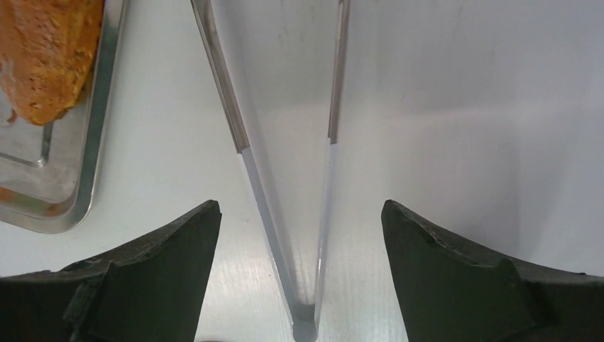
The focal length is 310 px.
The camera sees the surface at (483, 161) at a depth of 19.7 centimetres.
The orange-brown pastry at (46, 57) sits 17.3 centimetres from the camera.
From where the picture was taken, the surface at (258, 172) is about 20.5 centimetres away.
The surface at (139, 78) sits 19.2 centimetres from the camera.
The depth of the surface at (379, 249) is 21.5 centimetres.
